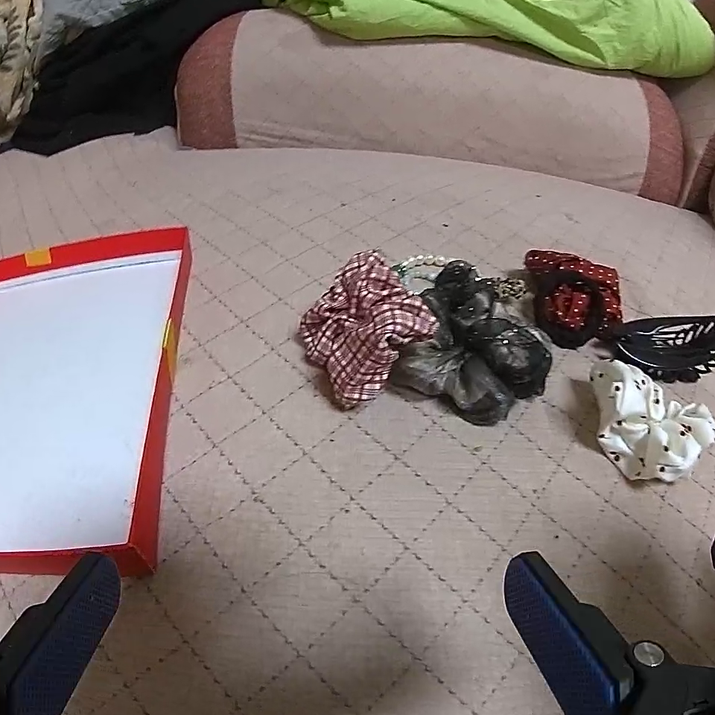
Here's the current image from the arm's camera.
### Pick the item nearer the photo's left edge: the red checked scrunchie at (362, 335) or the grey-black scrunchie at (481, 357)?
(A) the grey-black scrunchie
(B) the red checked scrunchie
B

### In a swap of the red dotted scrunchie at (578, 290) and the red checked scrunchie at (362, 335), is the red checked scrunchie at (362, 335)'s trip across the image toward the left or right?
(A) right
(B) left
A

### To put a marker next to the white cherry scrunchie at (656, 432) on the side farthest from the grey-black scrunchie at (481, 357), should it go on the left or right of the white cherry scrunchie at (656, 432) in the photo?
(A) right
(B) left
A

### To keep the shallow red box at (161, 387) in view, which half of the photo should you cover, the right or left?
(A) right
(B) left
A

